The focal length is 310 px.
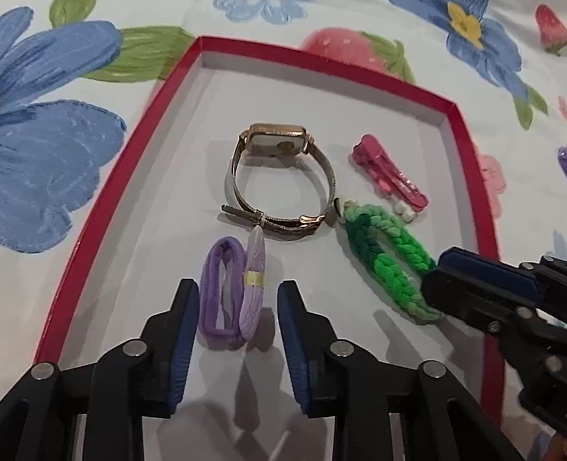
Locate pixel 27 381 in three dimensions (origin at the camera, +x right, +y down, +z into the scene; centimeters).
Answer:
(-6.2, 4.1, 5.3)

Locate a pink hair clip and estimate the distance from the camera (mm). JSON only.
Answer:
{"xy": [390, 175], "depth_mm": 185}

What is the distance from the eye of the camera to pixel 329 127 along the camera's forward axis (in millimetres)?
203

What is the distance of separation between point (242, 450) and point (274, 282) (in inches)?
3.22

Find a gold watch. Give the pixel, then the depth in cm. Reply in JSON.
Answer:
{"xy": [278, 175], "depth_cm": 17.8}

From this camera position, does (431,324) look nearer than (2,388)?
No

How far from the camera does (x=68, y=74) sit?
0.525 ft

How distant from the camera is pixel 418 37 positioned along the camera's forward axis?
0.906ft

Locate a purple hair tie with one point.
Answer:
(234,297)

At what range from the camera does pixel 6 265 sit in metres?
0.11

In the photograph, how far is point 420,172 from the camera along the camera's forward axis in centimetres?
20.5

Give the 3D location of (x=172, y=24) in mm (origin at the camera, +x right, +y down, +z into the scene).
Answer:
(-87, -172, 209)

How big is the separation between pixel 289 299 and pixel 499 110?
333mm

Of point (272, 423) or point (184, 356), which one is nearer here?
point (184, 356)

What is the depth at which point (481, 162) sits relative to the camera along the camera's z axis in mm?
231

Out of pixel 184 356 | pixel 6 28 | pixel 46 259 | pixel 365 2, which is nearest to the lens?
pixel 184 356

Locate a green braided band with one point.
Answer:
(386, 261)

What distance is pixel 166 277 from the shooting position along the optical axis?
13.8 centimetres

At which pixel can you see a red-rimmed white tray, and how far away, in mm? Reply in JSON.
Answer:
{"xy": [171, 88], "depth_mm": 173}

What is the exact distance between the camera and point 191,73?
0.635 feet

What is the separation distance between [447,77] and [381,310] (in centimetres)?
25.0

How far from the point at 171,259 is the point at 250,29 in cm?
21.5
